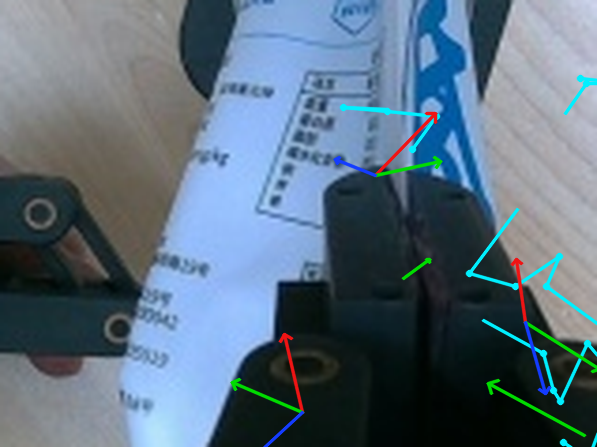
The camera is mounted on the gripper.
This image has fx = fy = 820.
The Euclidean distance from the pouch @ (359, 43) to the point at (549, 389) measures 8cm.
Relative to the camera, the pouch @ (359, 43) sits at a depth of 14cm.
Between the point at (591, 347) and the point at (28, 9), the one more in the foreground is the point at (591, 347).
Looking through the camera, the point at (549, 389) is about 7cm away.
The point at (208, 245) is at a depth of 13cm.
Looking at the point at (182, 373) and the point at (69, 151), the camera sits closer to the point at (182, 373).
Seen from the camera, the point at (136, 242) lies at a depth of 28cm.
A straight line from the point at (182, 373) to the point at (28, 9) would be 19cm long.
